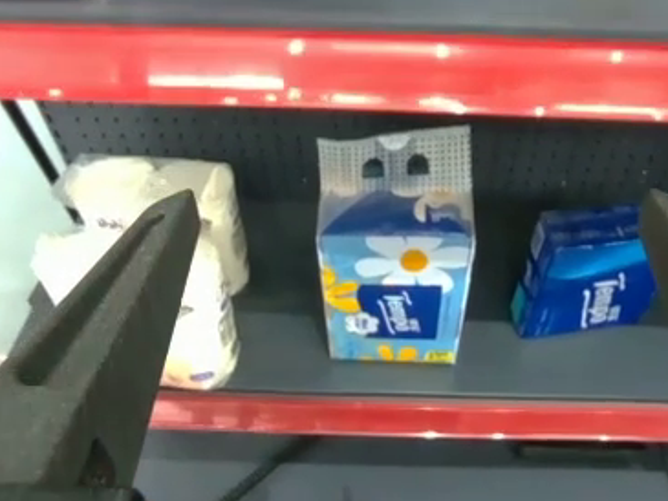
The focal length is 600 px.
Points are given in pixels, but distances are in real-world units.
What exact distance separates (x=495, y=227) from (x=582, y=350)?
19.1cm

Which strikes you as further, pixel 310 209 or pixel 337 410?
pixel 310 209

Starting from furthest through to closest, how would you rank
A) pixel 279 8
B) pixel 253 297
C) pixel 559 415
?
1. pixel 253 297
2. pixel 559 415
3. pixel 279 8

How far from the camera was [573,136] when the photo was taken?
707 mm

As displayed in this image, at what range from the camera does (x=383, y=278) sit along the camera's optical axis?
539mm

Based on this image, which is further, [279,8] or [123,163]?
[123,163]

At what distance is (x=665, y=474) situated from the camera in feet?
3.038

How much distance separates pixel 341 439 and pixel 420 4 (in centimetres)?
80.3

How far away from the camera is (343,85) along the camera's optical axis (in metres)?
0.319

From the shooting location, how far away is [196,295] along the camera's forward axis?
54.8 cm

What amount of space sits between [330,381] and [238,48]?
40.5cm

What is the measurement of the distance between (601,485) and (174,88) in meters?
0.892

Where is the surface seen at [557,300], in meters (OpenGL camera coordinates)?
(0.226, -0.051, -0.602)

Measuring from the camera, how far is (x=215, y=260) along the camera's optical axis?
1.822ft

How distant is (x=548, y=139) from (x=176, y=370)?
49.4cm

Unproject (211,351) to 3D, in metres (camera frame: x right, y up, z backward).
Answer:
(-0.118, -0.100, -0.604)

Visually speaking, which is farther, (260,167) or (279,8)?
(260,167)

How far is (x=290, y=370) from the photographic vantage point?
65.0 centimetres

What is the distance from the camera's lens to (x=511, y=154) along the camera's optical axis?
0.732m

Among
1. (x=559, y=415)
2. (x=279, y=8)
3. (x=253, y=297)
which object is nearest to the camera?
(x=279, y=8)

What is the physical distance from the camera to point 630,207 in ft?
1.883

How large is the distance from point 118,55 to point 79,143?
0.488 m

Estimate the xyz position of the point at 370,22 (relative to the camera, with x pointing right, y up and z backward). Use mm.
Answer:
(19, 119, -312)
